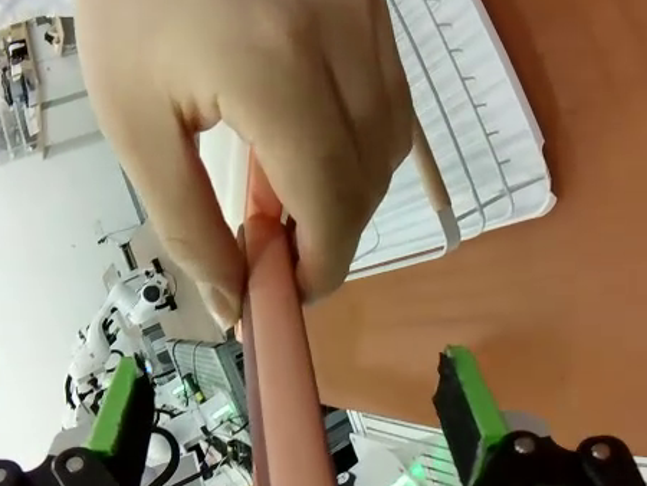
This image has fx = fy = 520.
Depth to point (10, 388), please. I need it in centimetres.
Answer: 427.0 centimetres
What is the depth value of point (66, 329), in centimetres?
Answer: 465.8 centimetres
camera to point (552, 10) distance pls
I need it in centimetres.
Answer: 36.3 centimetres
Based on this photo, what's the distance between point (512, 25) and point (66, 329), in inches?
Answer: 202.3 inches
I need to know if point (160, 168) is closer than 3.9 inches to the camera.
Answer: No
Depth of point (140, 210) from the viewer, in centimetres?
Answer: 524.2 centimetres
